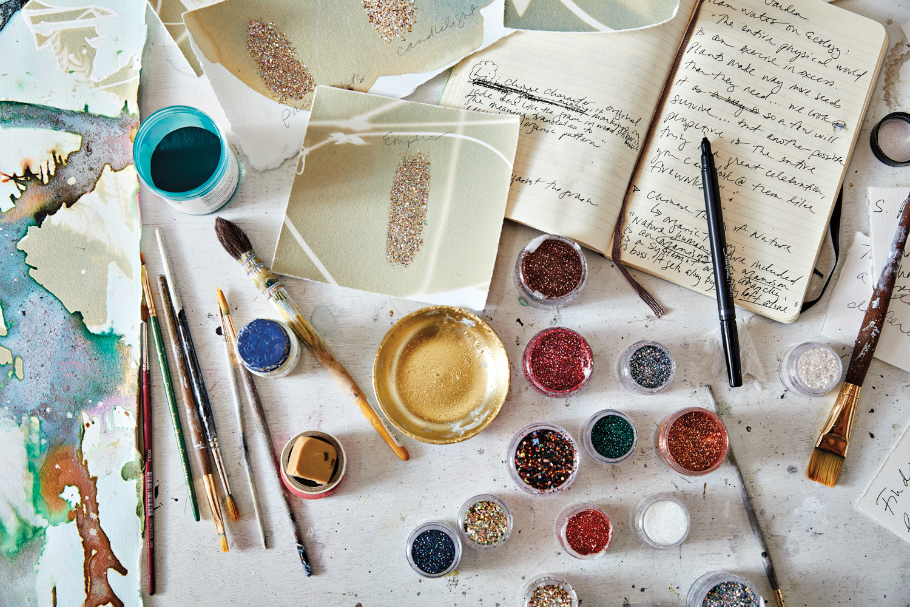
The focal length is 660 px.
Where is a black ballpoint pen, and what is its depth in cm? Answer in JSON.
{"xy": [720, 265], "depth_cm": 39.0}
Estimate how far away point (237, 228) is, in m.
0.398
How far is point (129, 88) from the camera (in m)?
0.409
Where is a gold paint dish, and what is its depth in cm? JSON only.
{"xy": [440, 375], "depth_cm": 39.6}
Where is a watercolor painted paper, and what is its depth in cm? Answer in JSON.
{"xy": [400, 198], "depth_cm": 40.4}
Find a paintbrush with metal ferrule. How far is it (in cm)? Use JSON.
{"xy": [196, 377], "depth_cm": 39.3}
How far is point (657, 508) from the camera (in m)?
0.387
